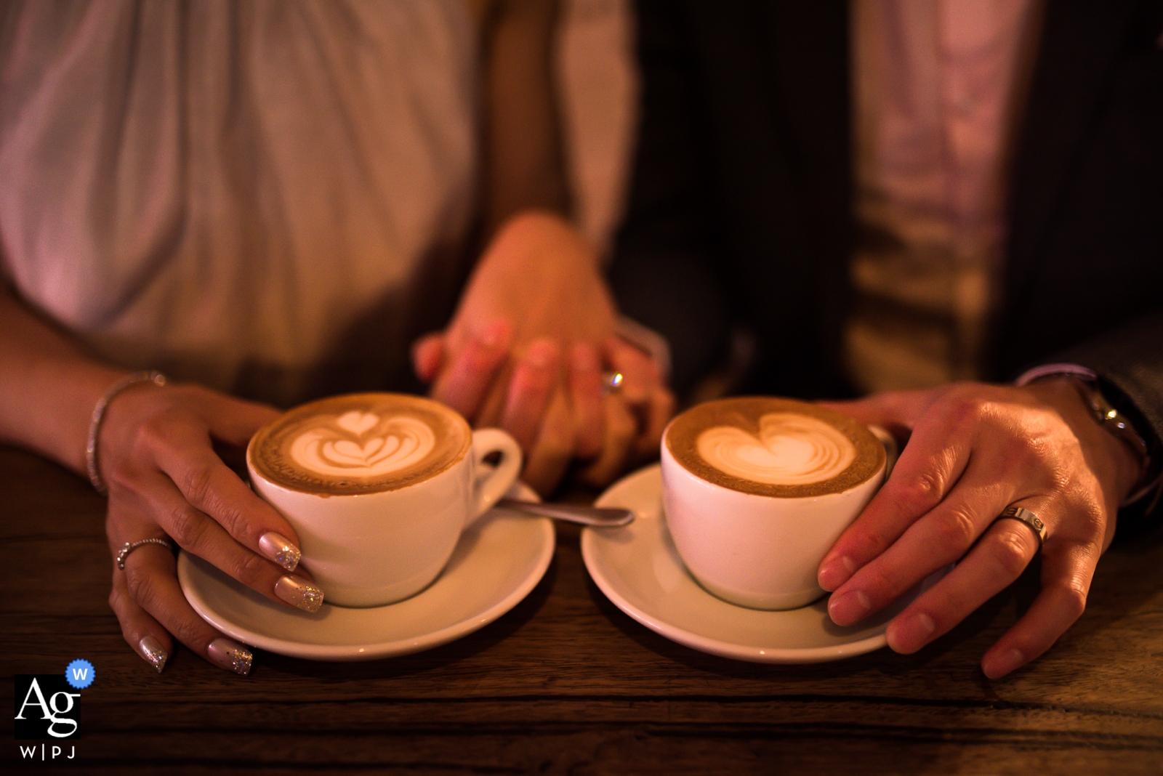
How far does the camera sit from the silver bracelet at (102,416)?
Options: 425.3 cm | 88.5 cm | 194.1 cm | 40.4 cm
40.4 cm

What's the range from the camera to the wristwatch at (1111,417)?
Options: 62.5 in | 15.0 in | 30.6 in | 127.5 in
15.0 in

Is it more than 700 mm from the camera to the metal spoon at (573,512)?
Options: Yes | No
No

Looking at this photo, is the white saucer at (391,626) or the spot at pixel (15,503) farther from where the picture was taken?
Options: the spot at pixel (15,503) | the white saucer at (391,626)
the spot at pixel (15,503)

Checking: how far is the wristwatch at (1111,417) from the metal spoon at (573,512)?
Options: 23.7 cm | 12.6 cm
23.7 cm

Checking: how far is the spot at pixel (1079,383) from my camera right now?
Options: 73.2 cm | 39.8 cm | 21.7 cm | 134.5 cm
39.8 cm

